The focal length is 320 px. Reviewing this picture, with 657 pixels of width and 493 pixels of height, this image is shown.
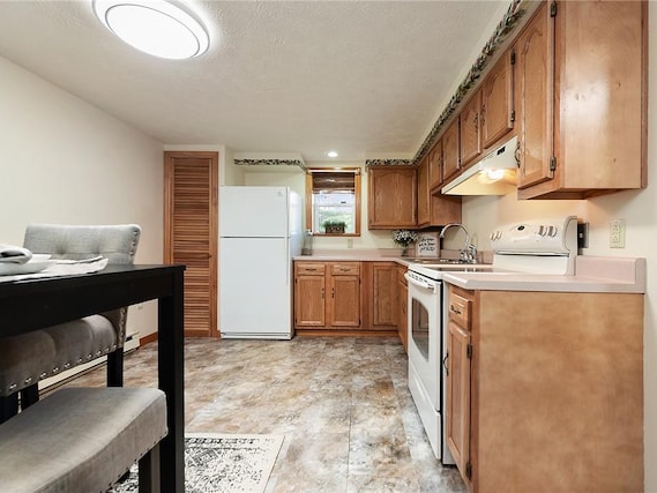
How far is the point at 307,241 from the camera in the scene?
14.3 ft

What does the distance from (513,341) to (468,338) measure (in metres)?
0.16

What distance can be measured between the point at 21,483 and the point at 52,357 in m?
0.54

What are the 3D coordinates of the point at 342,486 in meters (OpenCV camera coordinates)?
(0.06, 1.03, 1.36)

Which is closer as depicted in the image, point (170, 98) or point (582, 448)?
point (582, 448)

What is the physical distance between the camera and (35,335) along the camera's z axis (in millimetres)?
1017

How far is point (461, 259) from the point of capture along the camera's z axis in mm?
2903

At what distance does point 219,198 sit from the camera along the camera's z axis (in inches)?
144

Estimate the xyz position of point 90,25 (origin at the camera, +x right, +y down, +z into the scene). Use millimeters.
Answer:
(-1283, -1193, 1765)

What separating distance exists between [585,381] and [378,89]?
7.03ft

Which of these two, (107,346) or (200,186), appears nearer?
(107,346)

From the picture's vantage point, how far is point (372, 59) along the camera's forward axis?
1974mm

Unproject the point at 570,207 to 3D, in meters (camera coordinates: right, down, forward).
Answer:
(1.18, -0.19, 1.52)

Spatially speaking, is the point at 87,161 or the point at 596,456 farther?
the point at 87,161

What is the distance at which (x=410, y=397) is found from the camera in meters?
2.15

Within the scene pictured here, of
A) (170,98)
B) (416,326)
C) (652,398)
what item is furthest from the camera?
(170,98)

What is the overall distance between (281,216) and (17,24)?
231cm

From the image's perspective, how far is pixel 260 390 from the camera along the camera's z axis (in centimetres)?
230

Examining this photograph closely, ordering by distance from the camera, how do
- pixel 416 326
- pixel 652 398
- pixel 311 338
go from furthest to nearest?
1. pixel 311 338
2. pixel 416 326
3. pixel 652 398

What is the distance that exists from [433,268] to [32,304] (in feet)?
5.95

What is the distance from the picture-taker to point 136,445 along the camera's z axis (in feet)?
2.75

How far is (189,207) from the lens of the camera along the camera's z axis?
380 cm

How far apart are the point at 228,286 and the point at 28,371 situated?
2.68 metres
